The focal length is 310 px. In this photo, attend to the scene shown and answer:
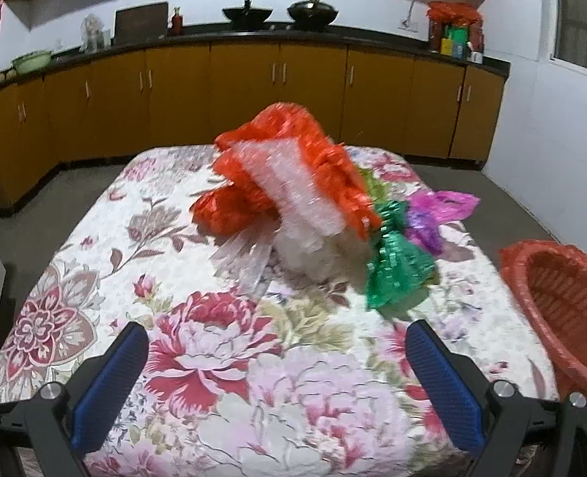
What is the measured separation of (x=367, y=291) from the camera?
282mm

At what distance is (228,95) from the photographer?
5.191 feet

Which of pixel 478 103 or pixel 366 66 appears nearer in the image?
pixel 366 66

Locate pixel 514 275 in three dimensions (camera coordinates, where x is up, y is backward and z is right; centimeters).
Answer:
(-4.7, -32.2, 28.4)

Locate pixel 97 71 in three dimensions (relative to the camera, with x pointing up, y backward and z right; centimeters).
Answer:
(98.5, -136.0, -113.0)

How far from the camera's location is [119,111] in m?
1.53

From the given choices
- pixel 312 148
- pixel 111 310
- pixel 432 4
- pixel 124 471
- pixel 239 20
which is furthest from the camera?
pixel 432 4

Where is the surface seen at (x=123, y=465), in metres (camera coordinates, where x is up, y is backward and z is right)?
(-0.159, -0.149, -0.116)

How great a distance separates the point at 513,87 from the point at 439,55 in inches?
23.62

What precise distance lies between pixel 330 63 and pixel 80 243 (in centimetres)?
161.8

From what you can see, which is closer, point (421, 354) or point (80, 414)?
point (80, 414)

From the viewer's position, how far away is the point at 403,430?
0.18 metres

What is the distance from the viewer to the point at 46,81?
129.9cm

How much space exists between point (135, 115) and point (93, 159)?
480mm

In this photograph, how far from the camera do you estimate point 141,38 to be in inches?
65.55

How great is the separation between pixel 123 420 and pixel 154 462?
0.04m

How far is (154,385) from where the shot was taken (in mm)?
201

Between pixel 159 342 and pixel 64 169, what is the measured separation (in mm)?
2177

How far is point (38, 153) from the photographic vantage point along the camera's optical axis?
139.1cm

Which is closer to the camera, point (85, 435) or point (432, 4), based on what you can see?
point (85, 435)

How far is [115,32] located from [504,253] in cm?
249.3

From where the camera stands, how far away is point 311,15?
4.876 ft

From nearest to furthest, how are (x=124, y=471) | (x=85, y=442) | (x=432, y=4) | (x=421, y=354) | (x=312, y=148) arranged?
1. (x=85, y=442)
2. (x=421, y=354)
3. (x=124, y=471)
4. (x=312, y=148)
5. (x=432, y=4)
